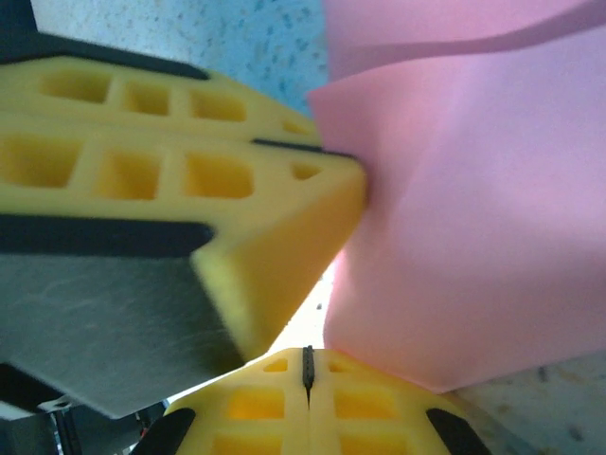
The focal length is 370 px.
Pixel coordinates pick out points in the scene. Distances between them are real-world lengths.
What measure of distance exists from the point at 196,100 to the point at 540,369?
0.076 metres

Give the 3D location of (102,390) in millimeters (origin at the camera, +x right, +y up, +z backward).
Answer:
(-34, -27, -62)

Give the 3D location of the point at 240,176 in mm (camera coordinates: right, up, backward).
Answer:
(-11, 9, -61)

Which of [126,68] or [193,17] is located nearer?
[126,68]

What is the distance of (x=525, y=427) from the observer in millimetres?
62

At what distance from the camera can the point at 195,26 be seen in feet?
0.408

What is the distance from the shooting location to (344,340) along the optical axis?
0.095 meters

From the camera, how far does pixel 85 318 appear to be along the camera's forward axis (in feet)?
0.153

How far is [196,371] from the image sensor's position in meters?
0.066

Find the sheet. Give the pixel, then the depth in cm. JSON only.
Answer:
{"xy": [473, 209], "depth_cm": 6.0}

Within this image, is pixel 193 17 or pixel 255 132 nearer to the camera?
pixel 255 132

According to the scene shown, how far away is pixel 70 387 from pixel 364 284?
0.059m

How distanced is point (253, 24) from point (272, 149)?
54mm

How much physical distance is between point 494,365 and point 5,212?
7.5cm

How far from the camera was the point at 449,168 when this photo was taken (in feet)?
0.202

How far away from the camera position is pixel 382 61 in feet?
0.224

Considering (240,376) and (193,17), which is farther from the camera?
(193,17)

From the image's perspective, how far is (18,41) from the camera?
6.3cm
